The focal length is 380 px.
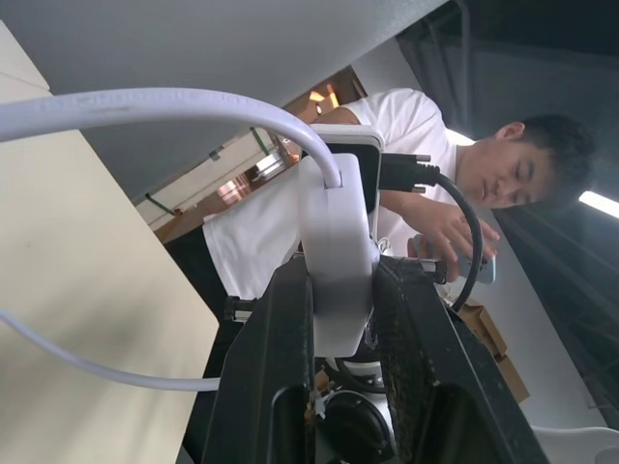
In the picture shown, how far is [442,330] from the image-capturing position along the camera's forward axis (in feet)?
0.212

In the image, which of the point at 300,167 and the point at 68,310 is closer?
the point at 300,167

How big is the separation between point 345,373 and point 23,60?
0.594 meters

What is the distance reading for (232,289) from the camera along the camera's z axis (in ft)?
2.612

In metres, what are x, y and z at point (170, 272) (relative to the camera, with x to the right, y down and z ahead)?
(-0.194, 0.054, 0.534)

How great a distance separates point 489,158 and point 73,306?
774 millimetres

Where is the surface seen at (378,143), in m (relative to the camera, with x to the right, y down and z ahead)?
(0.031, -0.040, 0.168)

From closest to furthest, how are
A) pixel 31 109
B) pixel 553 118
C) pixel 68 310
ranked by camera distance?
pixel 31 109
pixel 68 310
pixel 553 118

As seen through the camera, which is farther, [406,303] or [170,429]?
[170,429]

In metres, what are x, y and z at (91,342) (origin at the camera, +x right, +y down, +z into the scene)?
(-0.185, 0.092, 0.319)

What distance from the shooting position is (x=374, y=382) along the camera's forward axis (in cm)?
24.9

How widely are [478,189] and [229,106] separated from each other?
2.712ft

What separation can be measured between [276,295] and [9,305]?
10.62 inches

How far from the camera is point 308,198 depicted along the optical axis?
3.30 inches

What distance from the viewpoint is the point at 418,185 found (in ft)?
0.593

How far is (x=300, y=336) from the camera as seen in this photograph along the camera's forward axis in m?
0.065

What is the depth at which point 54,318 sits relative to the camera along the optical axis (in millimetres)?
293

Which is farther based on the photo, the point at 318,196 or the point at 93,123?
the point at 318,196

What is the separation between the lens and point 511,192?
775mm

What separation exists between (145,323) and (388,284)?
1.273 feet

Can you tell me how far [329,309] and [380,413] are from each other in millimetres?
190

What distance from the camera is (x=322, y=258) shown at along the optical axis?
84 mm

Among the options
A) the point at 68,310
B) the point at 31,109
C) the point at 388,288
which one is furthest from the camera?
the point at 68,310
